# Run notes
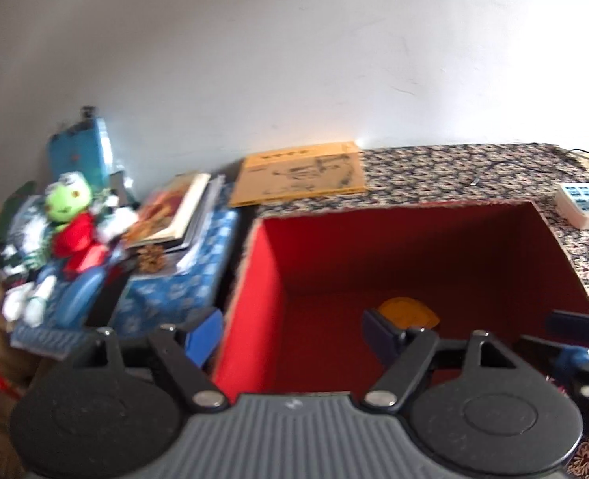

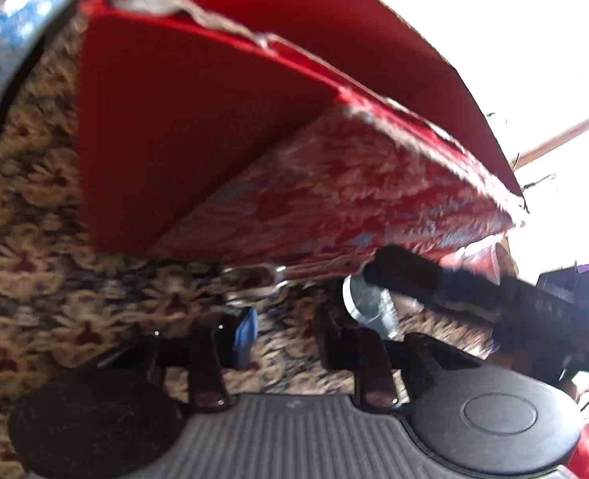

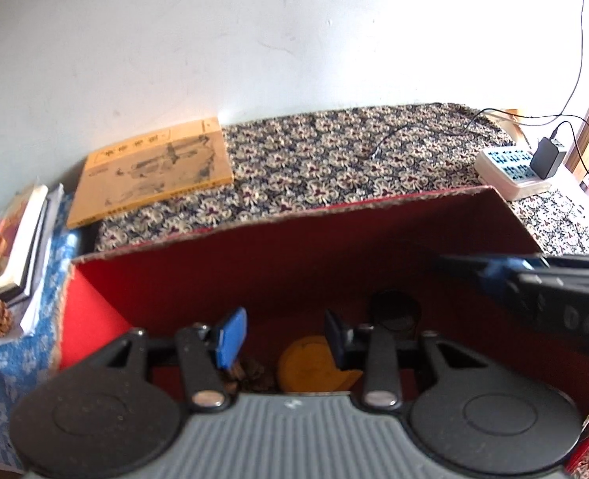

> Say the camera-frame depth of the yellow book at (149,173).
0.376 m.
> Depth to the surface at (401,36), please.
0.426 m.
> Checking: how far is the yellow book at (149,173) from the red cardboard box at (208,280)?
0.275 m.
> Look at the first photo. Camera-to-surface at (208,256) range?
0.476 m.
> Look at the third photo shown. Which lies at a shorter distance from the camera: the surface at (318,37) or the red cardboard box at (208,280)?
The red cardboard box at (208,280).
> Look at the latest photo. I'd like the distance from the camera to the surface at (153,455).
0.039 m.
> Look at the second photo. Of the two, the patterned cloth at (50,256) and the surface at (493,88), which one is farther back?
The surface at (493,88).
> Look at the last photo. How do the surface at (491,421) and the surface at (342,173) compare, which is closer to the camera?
The surface at (491,421).
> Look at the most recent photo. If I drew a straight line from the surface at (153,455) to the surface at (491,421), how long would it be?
0.071 m.
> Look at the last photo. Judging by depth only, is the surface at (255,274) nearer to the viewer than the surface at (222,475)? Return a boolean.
False
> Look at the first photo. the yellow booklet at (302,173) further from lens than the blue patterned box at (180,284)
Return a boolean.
True
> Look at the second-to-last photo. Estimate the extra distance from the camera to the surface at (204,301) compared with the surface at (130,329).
0.028 m.
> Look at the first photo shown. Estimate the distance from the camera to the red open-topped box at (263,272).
0.285 m.
